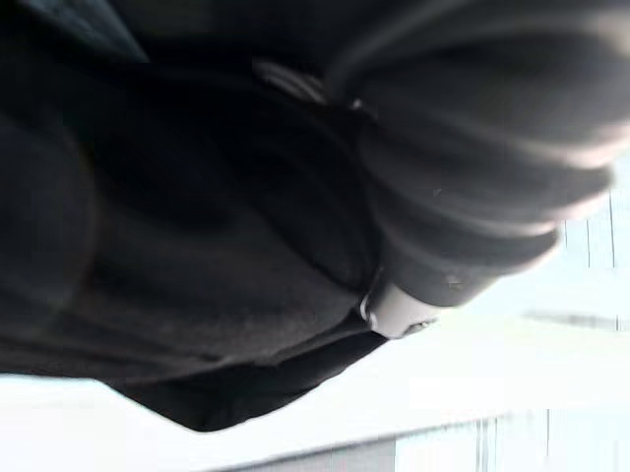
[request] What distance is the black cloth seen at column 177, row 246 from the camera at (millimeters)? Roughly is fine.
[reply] 76
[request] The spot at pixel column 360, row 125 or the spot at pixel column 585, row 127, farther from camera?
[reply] spot at pixel column 360, row 125
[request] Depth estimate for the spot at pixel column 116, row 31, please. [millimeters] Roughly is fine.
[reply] 81
